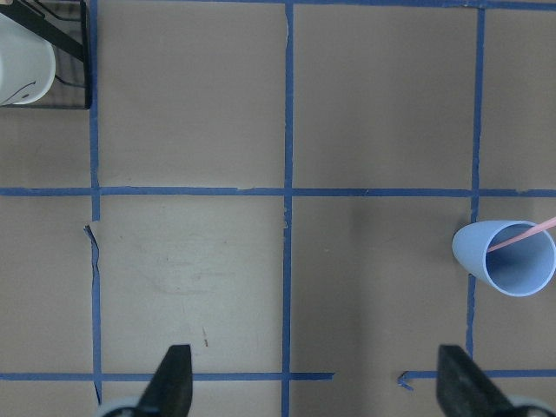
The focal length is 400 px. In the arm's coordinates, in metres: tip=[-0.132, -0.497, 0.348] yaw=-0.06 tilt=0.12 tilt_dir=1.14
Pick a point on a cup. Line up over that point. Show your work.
Cup: at (519, 268)
Where the gripper would land: (281, 254)
Gap right in the picture ~ 0.276 m
Gap up in the picture ~ -0.018 m
Picture right, in the arm's axes = (cos(yaw), sin(yaw)) = (cos(-0.06), sin(-0.06)) = (0.998, -0.060)
Picture up, in the arm's axes = (-sin(yaw), cos(yaw)) = (0.060, 0.998)
Move = gap right * picture right + gap up * picture up = 0.276 * (0.998, -0.060) + (-0.018) * (0.060, 0.998) = (0.274, -0.035) m
Target = tip + move = (-0.132, -0.497) + (0.274, -0.035) = (0.142, -0.532) m
Length of the move = sqrt(0.274**2 + (-0.035)**2) = 0.276 m
Already lined up (within 0.02 m)? 0.276 >= 0.02, so no
